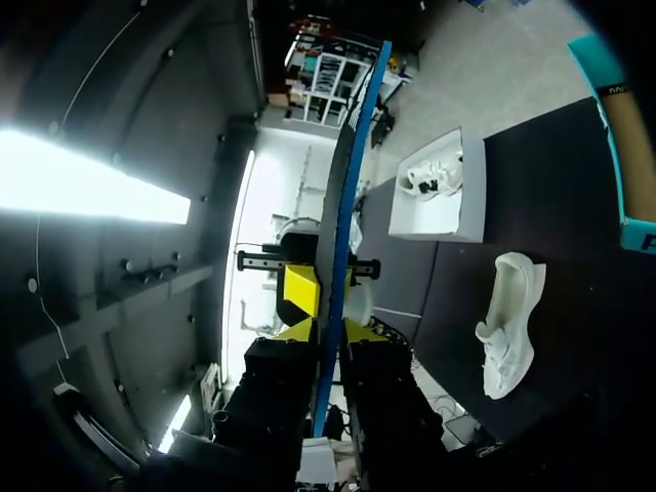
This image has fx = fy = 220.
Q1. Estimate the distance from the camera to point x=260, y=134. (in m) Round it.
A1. 4.6

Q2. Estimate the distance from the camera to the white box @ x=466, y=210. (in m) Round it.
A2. 0.4

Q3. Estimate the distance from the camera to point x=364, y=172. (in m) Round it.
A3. 4.3

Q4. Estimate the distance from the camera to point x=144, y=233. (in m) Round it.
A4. 2.3

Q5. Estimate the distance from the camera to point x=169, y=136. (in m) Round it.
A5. 2.4

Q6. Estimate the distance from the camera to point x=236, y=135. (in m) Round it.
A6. 4.5

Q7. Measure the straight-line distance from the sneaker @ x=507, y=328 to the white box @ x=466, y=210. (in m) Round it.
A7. 0.3

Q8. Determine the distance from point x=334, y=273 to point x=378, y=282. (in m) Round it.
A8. 1.0

